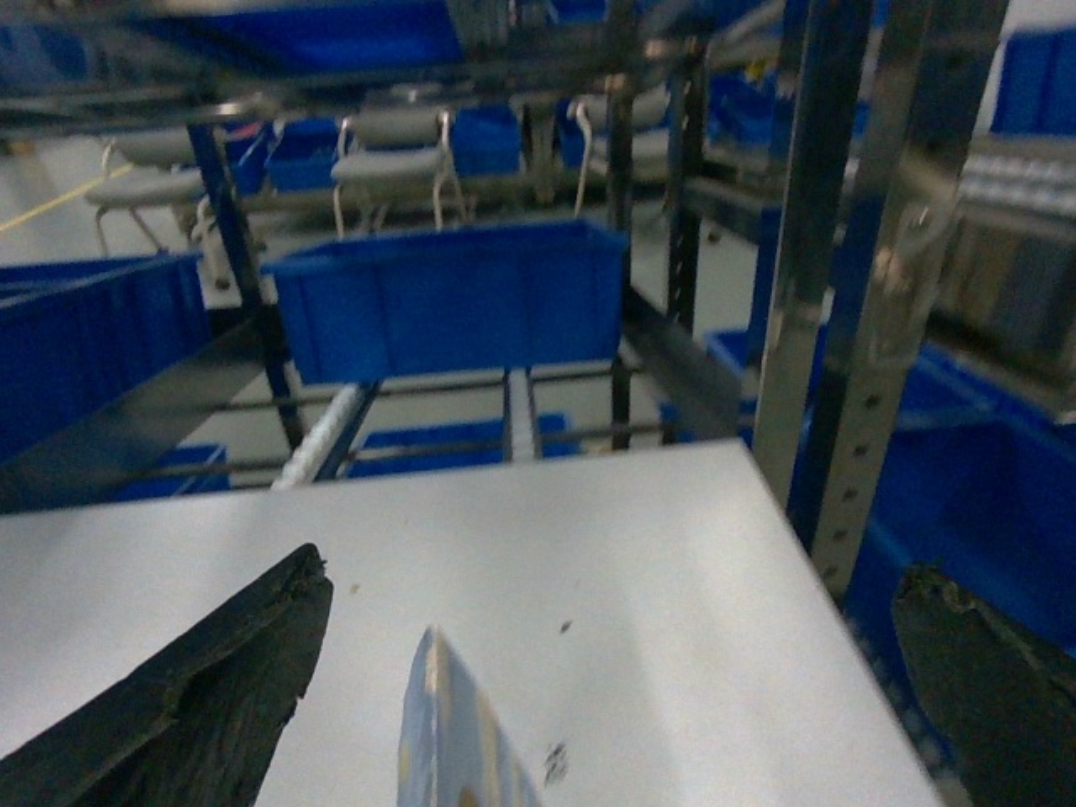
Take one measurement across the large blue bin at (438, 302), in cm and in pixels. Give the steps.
Physical size: about 45.0 cm
Endpoints: (282, 317), (619, 286)
Size in pixels = sqrt((619 - 282)^2 + (317 - 286)^2) = 338 px
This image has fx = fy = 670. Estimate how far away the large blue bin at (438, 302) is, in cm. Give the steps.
Depth = focal length * physical size / size in pixels = 670 * 45.0 / 338 = 89.2 cm
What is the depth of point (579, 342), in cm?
92.6
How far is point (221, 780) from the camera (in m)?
0.075
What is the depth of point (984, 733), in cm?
8.2
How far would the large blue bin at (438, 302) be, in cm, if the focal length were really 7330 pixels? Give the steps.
Depth = focal length * physical size / size in pixels = 7330 * 45.0 / 338 = 975.9 cm
